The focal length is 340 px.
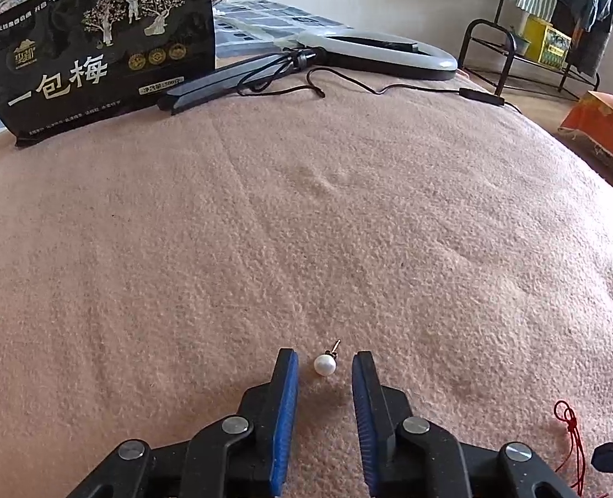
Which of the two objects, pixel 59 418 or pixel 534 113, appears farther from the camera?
pixel 534 113

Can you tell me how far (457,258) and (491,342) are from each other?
5.5cm

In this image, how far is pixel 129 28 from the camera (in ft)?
0.775

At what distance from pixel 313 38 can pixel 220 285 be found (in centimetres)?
41.4

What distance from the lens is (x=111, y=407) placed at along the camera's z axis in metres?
0.110

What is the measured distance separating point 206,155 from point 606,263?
1.044ft

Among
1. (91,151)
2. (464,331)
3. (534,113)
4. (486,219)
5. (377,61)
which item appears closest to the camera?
(464,331)

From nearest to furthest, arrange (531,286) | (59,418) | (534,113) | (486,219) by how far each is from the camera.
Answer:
1. (59,418)
2. (531,286)
3. (486,219)
4. (534,113)

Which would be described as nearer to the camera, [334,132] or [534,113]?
[334,132]

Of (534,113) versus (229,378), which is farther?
(534,113)

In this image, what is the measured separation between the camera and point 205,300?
149mm

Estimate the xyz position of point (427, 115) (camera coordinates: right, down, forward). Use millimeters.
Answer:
(122, -139, 314)

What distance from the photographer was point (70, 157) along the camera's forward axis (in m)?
0.234

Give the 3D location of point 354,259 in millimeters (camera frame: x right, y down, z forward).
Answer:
(24, 5, 171)

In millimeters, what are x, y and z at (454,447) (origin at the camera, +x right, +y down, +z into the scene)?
(34, 46, 64)

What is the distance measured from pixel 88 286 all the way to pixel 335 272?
12.8cm

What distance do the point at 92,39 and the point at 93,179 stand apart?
0.502ft

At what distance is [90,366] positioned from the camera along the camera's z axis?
0.121 meters

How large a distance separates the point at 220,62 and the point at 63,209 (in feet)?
0.955

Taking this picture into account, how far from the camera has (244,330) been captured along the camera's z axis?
0.459 ft

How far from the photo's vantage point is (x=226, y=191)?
203mm

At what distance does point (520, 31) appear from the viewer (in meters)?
1.428

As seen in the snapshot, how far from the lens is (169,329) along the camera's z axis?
0.451 feet
